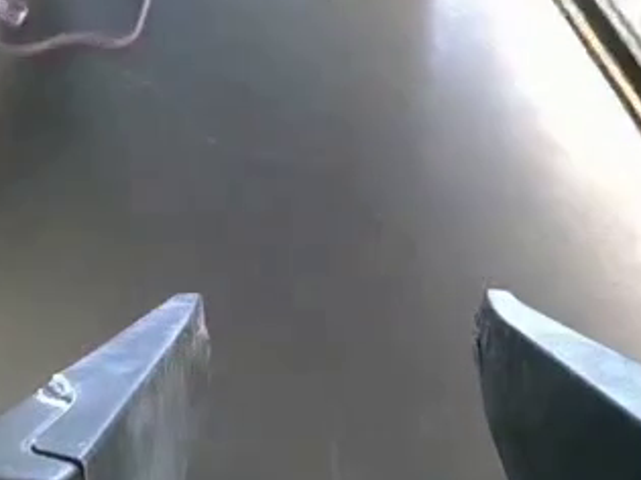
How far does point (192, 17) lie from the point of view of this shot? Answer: That's 42.8 cm.
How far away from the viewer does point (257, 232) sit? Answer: Its depth is about 37.3 cm.
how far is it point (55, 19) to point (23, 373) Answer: Roughly 22.5 cm.
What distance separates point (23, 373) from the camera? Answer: Close to 31.7 cm.
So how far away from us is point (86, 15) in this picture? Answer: 41.3 cm.
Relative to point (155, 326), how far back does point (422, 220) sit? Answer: Something like 30.7 cm.
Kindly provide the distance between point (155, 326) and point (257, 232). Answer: Approximately 28.4 cm.
